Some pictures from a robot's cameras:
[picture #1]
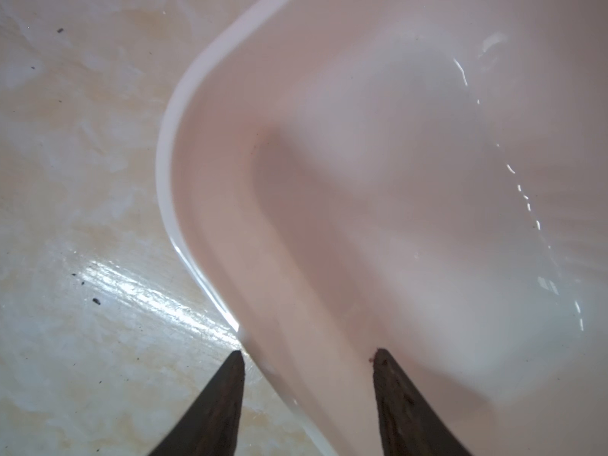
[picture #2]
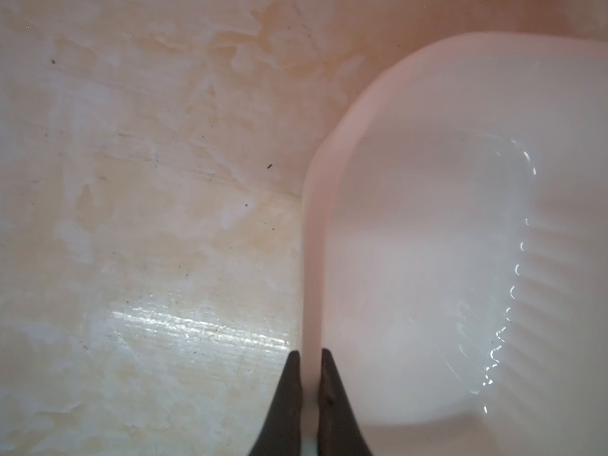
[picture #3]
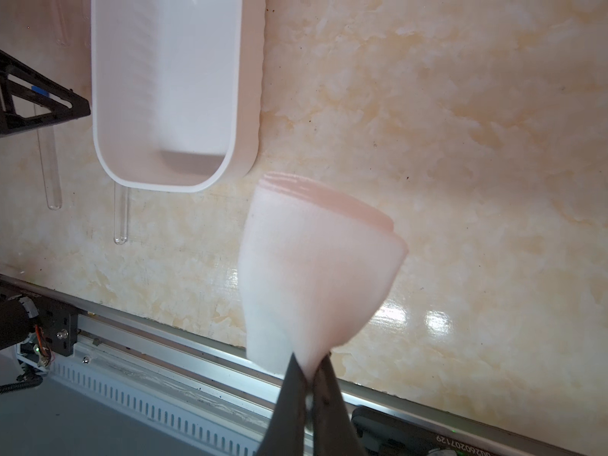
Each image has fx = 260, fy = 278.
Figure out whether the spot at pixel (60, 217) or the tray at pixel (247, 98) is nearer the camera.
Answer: the tray at pixel (247, 98)
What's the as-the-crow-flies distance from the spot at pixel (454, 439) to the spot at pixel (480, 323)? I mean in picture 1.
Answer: 12.7 cm
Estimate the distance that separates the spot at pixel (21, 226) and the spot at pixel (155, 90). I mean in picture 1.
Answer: 10.8 cm
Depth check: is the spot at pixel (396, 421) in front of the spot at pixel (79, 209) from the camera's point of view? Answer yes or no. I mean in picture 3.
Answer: yes
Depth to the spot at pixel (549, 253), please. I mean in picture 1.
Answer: 15.3 cm
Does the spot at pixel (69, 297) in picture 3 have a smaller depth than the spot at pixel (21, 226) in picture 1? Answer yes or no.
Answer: no
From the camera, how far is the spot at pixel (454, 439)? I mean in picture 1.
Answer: 6.1 cm
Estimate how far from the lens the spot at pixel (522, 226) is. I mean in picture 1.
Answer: 15.1 cm
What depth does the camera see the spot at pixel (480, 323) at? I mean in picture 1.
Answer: 16.1 cm
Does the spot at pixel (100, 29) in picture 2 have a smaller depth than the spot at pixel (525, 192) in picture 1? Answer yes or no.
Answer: yes
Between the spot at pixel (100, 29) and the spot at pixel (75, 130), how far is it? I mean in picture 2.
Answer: 4.7 cm
